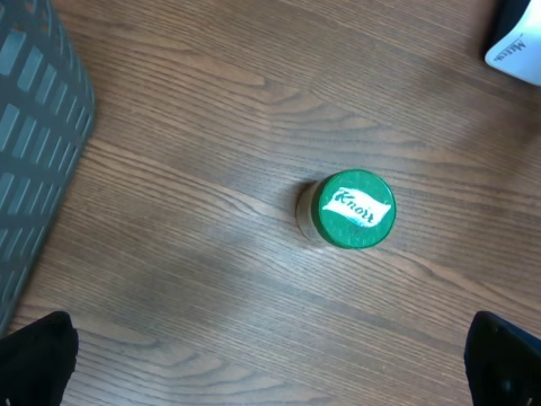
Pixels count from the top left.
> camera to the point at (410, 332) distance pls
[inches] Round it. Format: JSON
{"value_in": 15}
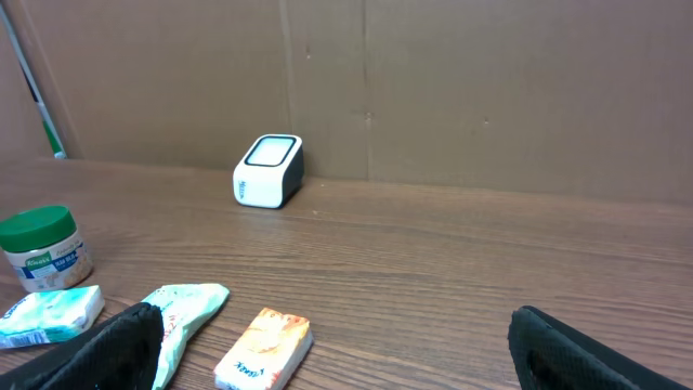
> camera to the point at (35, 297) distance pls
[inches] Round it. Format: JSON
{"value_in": 14}
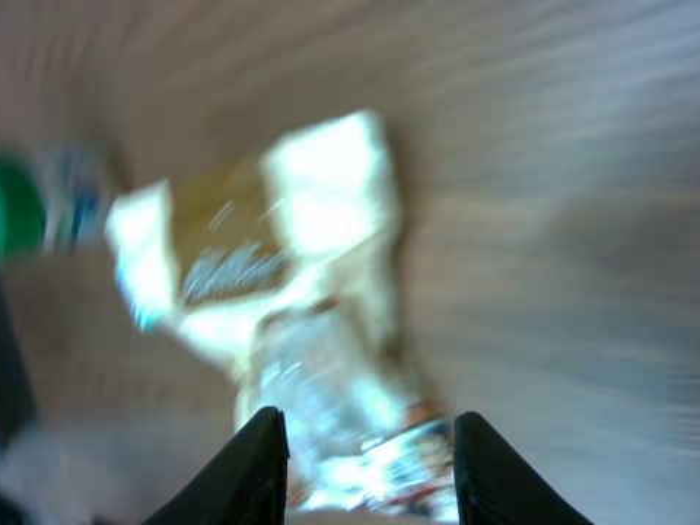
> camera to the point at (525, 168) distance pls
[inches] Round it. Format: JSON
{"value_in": 8}
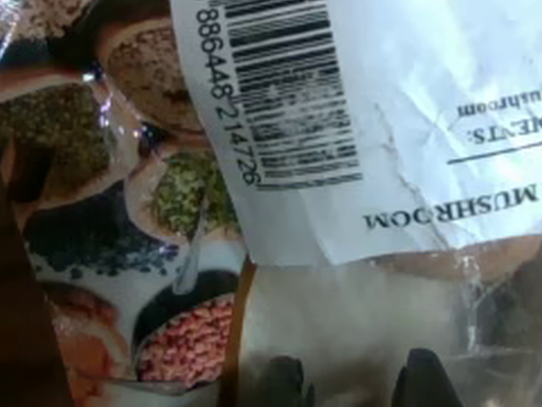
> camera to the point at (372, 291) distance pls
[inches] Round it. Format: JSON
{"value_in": 4}
